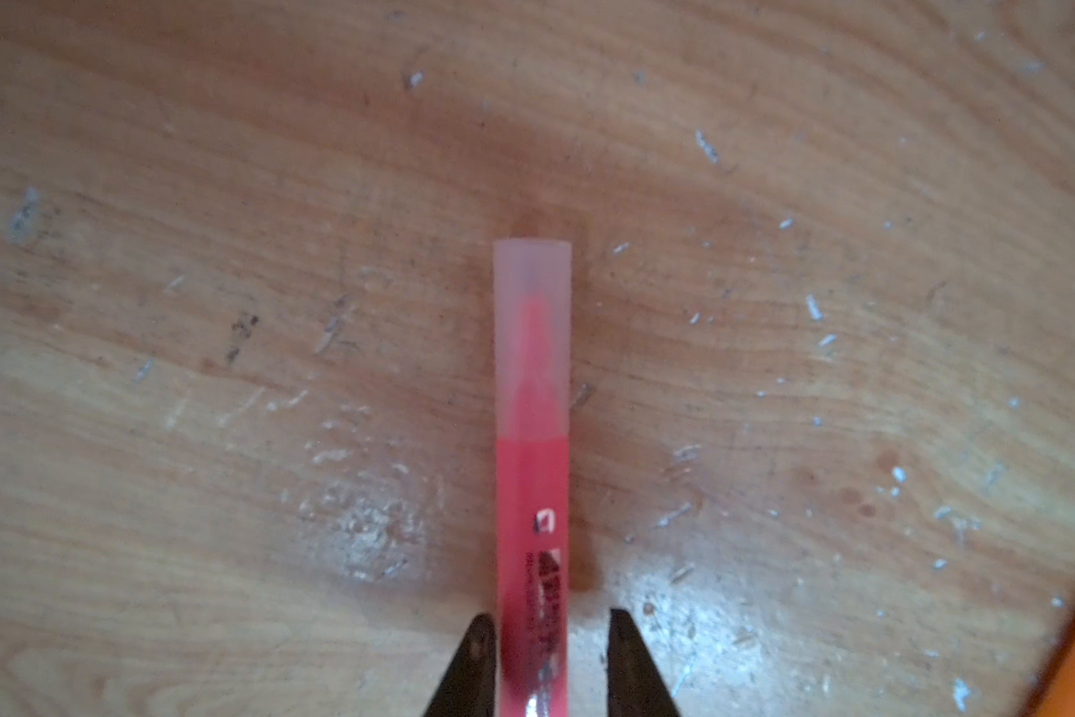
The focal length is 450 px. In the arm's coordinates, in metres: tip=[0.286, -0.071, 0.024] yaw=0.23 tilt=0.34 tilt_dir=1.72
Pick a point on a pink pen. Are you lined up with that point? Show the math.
Pink pen: at (538, 622)
Where the gripper would land: (540, 637)
Error right in the image ≈ -0.001 m
Error up in the image ≈ 0.006 m
Image right, in the arm's axes = (cos(yaw), sin(yaw)) = (cos(0.23), sin(0.23)) = (0.974, 0.228)
Image up, in the arm's axes = (-sin(yaw), cos(yaw)) = (-0.228, 0.974)
Move = error right · image right + error up · image up = -0.001 · (0.974, 0.228) + 0.006 · (-0.228, 0.974) = (-0.002, 0.006) m
New position = tip + move = (0.286, -0.071) + (-0.002, 0.006) = (0.284, -0.065) m
Length of the move = √((-0.002)² + 0.006²) = 0.006 m
Lined up (within 0.02 m)? 0.006 < 0.02, so yes
